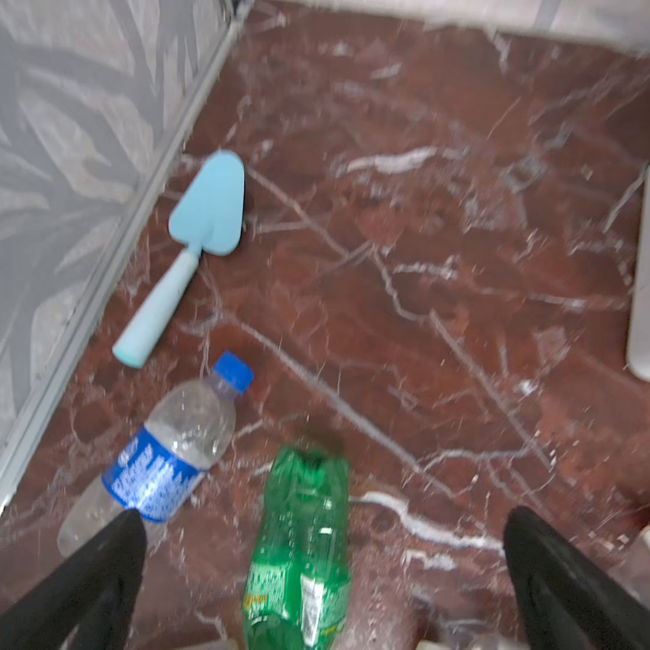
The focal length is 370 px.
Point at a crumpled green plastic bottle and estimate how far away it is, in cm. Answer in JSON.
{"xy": [301, 540], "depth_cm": 22.9}
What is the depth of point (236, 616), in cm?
25.8
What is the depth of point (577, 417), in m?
0.28
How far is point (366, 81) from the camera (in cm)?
39.2
